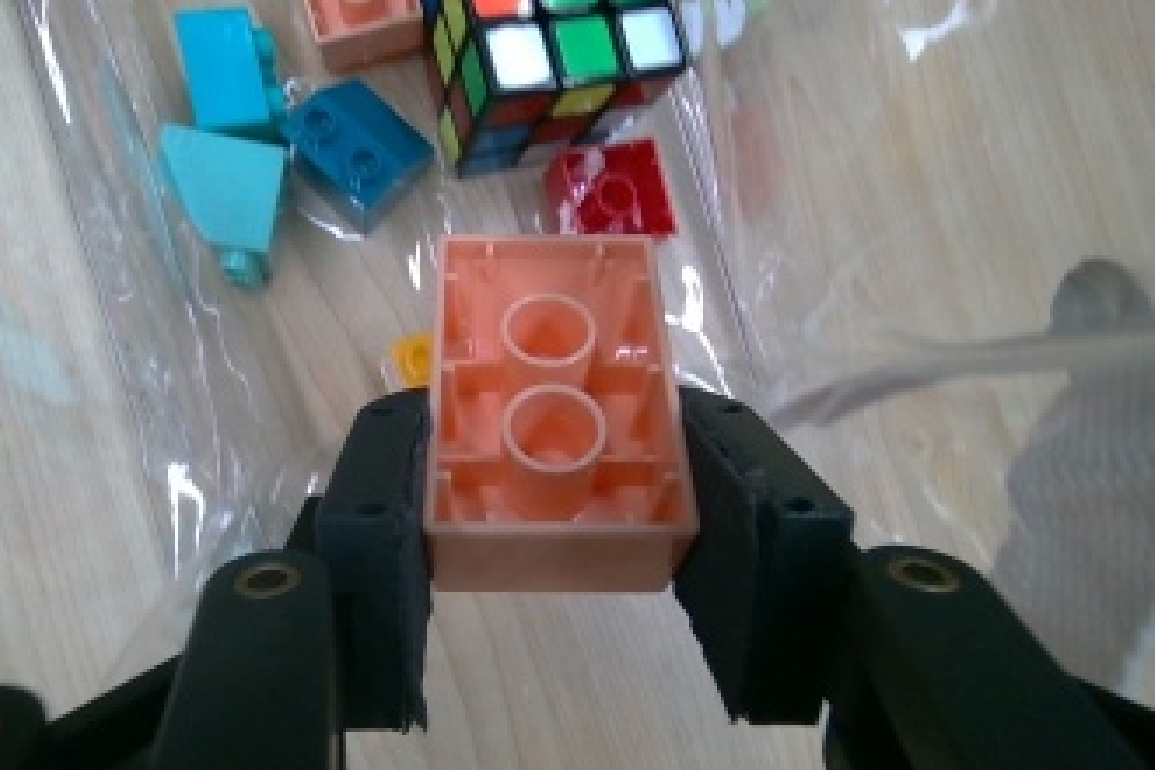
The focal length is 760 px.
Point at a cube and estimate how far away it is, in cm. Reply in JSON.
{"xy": [551, 47], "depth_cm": 19.0}
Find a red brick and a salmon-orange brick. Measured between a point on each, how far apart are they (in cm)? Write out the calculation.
Red brick: at (610, 187), depth ≈ 23.3 cm
Salmon-orange brick: at (551, 411), depth ≈ 9.1 cm
Gap across the image ≈ 7.3 cm
Depth gap = 23.3 - 9.1 = 14.2 cm
Distance = √(gap across the image² + depth gap²) = √(7.3² + 14.2²) = 16.0 cm
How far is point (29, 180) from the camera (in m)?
0.215
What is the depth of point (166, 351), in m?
0.220
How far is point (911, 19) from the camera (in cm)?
28.4
